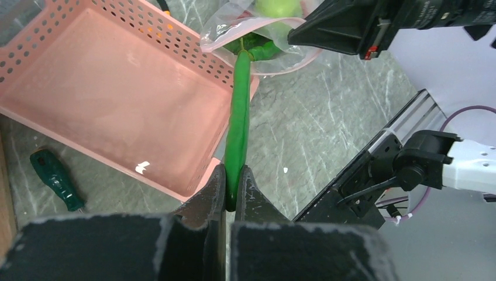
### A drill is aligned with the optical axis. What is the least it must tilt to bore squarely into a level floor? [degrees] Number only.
24

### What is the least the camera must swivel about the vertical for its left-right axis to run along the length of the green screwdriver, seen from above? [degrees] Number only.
53

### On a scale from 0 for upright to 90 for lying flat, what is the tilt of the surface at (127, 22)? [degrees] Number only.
5

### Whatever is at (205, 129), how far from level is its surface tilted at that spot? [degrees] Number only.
1

